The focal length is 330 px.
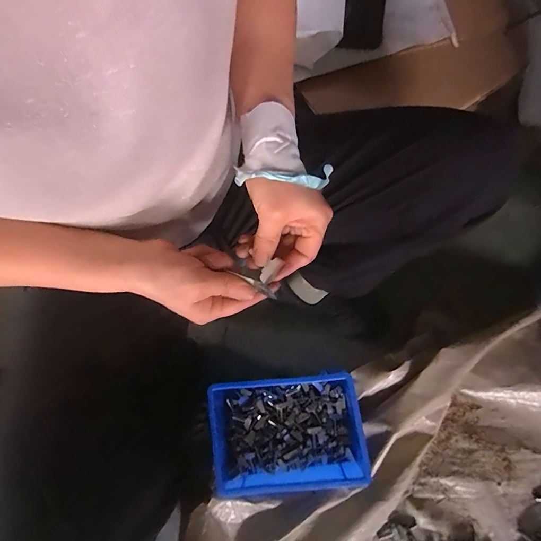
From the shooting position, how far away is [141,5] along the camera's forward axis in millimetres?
163

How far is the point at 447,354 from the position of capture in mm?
564

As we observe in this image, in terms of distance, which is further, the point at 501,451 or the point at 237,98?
the point at 501,451

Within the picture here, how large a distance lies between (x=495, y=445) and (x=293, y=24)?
72.4 cm

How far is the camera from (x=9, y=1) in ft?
0.464

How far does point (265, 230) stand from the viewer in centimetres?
28.4

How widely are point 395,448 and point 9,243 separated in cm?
63.4

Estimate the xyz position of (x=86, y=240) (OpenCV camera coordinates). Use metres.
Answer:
(-0.156, -0.026, 0.283)

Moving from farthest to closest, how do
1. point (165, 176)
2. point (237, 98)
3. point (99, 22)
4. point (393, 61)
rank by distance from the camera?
point (393, 61), point (237, 98), point (165, 176), point (99, 22)

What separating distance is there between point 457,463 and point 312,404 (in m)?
0.278

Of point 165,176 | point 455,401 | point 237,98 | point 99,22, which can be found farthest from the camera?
point 455,401

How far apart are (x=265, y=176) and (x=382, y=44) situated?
472 millimetres

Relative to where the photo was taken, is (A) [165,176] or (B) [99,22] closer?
(B) [99,22]

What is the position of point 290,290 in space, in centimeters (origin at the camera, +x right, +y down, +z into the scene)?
(3.7, 3.7, 61.0)

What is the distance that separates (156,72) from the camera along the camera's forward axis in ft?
0.615

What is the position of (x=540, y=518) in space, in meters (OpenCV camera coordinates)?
(0.457, 0.420, 0.564)

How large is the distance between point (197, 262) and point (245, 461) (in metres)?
0.448

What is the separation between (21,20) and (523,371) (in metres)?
0.783

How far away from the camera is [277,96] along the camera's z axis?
282 mm

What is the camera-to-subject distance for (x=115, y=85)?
0.585ft

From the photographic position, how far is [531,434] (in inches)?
23.65

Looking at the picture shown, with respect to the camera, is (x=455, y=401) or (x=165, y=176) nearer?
(x=165, y=176)

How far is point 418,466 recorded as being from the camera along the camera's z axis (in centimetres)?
59.5
